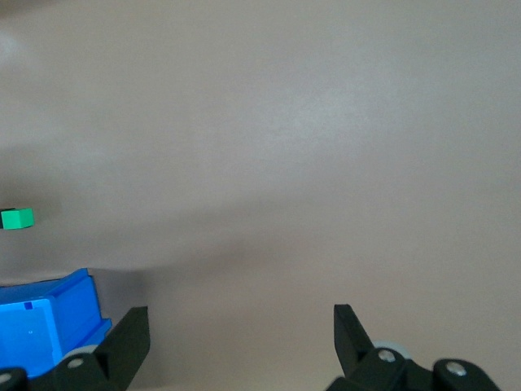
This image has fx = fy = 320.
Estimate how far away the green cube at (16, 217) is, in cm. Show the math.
Real size ≈ 3.9 cm
Opposite edges: (16, 209), (17, 229)
Apparent size = √((17 - 16)² + (229 - 209)²) = 20 px
Depth = focal length × real size / apparent size = 320 × 3.9 / 20 = 62.4 cm
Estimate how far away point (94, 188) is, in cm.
62.5
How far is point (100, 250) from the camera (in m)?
0.64
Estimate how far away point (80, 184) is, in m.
0.62
